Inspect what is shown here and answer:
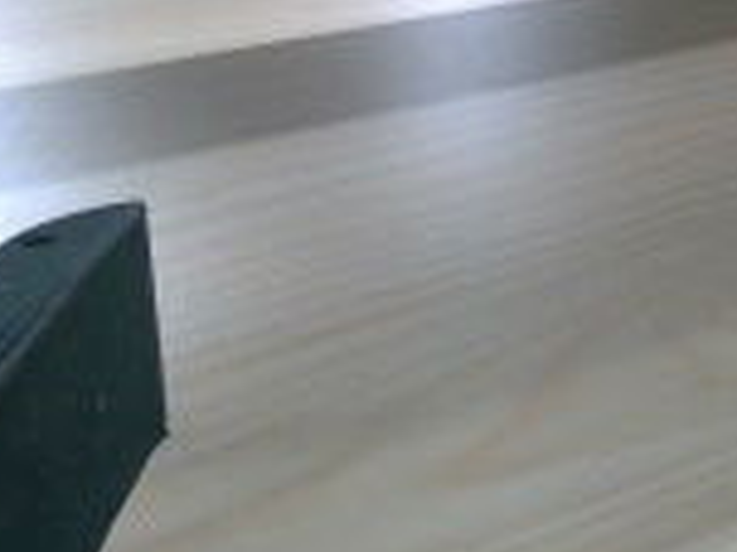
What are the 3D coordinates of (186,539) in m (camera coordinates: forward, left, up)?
(0.196, 0.032, -0.046)

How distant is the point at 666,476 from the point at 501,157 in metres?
0.14

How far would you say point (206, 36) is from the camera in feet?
1.36

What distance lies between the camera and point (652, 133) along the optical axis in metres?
0.33

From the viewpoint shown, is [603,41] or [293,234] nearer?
[293,234]

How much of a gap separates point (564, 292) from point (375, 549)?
9.2cm

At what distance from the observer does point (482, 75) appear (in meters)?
0.37

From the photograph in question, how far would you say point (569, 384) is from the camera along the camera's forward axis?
22.6 cm

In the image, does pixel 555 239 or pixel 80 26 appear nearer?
pixel 555 239

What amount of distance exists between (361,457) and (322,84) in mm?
192

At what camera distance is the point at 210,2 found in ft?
1.48

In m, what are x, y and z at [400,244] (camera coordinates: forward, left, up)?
(0.278, -0.009, 0.009)

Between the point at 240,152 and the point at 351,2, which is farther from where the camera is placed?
the point at 351,2

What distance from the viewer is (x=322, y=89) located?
366 mm

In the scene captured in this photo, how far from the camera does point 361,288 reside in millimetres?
261

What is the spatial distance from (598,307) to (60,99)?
208mm

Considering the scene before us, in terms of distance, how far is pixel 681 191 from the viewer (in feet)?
0.97

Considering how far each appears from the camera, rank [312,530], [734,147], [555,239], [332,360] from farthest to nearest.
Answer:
1. [734,147]
2. [555,239]
3. [332,360]
4. [312,530]

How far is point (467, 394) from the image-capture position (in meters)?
0.23

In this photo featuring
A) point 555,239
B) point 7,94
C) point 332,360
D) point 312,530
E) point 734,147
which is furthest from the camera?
point 7,94

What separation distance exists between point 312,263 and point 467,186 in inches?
2.29

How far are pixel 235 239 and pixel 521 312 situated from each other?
0.08m

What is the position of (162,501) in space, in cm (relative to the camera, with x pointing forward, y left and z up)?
(20.3, 3.7, -4.1)
